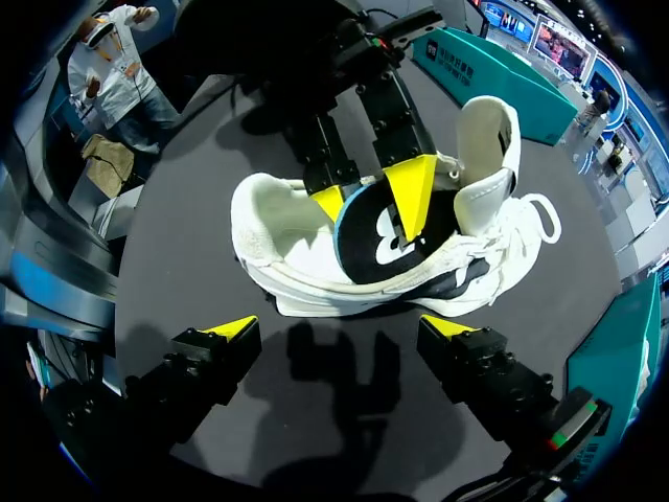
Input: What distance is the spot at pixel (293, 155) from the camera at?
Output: about 10.8 inches
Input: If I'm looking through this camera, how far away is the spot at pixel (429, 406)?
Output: about 5.9 inches
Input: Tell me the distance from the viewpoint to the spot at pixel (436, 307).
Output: about 6.9 inches
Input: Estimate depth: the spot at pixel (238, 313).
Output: about 7.5 inches
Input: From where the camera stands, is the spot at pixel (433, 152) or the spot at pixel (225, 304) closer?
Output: the spot at pixel (433, 152)
